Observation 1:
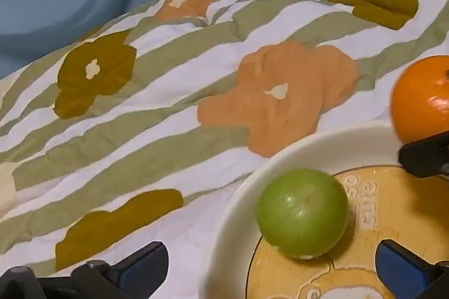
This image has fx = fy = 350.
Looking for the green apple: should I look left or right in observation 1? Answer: right
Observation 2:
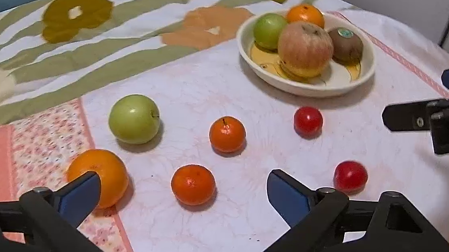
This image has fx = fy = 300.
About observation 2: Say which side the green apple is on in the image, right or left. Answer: left
